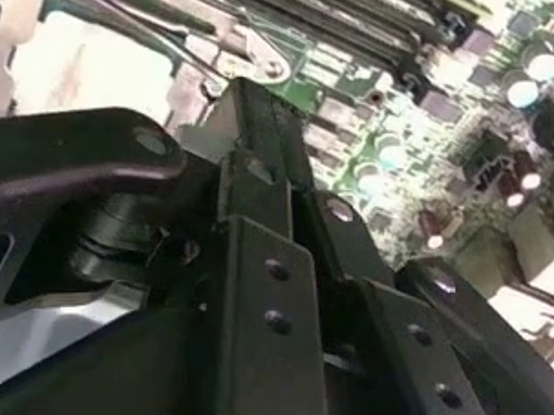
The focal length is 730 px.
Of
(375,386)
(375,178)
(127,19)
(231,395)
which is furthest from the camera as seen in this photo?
(375,178)

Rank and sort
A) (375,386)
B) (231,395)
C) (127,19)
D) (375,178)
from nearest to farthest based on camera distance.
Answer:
(231,395) → (375,386) → (127,19) → (375,178)

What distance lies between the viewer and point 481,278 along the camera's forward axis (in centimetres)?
24.6

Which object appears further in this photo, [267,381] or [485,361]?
[485,361]

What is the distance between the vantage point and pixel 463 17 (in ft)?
0.631

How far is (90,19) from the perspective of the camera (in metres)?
0.200

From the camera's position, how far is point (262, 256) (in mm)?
97

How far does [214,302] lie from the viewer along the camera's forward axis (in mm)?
88

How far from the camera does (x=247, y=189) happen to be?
118mm

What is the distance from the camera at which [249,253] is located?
0.095 meters

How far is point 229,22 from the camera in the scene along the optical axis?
8.18 inches

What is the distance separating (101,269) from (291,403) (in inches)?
1.80

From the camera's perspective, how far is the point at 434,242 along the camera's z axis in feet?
0.813

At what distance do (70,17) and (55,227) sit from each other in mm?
110

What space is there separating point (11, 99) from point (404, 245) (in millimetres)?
142

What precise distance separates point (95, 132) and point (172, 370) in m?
0.042

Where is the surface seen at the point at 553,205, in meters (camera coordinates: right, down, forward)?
(0.088, -0.001, 0.241)

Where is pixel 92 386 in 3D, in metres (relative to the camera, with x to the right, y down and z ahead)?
(-0.019, 0.018, 0.074)

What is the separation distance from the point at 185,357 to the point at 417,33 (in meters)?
0.146

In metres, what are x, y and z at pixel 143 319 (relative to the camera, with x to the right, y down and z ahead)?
(-0.016, 0.013, 0.087)

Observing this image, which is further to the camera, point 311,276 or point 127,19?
point 127,19

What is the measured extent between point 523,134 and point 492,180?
0.018 metres

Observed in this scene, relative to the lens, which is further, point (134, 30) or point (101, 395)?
point (134, 30)
